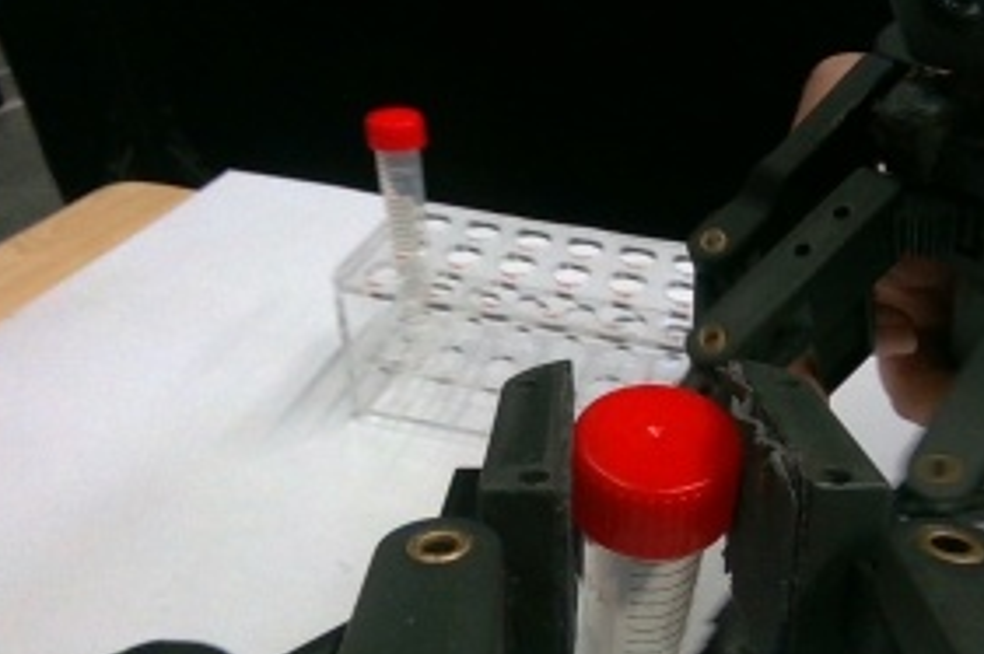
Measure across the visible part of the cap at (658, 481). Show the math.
True size ≈ 2.0 cm
Endpoints: (658, 386), (658, 557)
Apparent size = 557 - 386 = 171 px
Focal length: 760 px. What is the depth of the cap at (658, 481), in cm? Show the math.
Distance = focal length * true size / apparent size = 760 * 2.0 / 171 = 8.9 cm
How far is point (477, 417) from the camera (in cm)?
34.6
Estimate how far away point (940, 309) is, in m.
0.178
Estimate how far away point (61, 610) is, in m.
0.260
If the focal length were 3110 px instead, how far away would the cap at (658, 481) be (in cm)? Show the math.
Distance = focal length * true size / apparent size = 3110 * 2.0 / 171 = 36.4 cm
